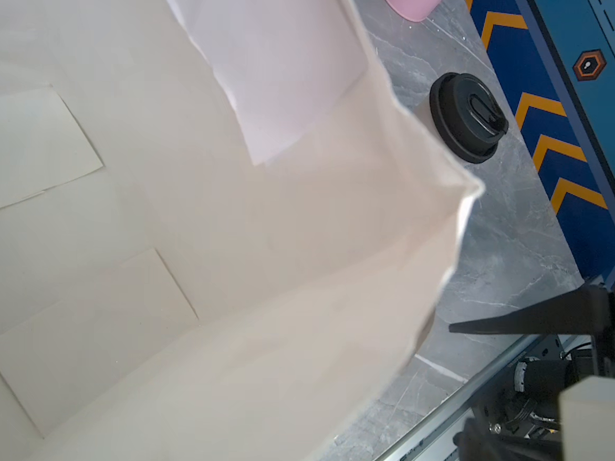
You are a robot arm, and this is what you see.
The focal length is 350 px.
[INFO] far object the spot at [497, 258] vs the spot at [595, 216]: spot at [595, 216]
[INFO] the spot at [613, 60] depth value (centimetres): 52.6
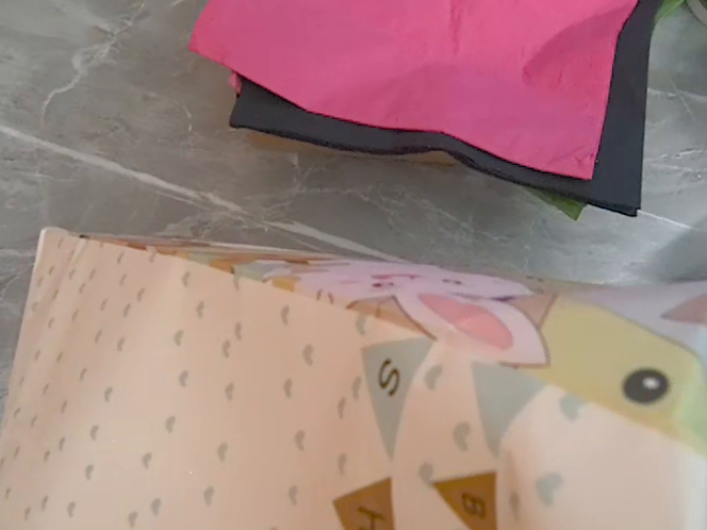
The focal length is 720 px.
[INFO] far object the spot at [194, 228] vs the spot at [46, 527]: spot at [194, 228]
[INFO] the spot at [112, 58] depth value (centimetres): 42.9
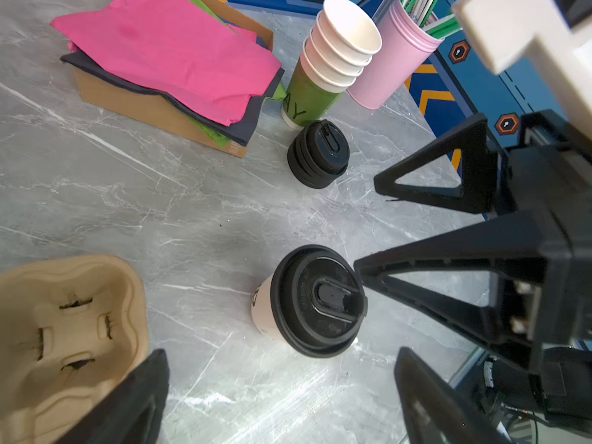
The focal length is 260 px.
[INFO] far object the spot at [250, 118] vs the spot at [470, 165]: spot at [250, 118]
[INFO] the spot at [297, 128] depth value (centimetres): 43.5
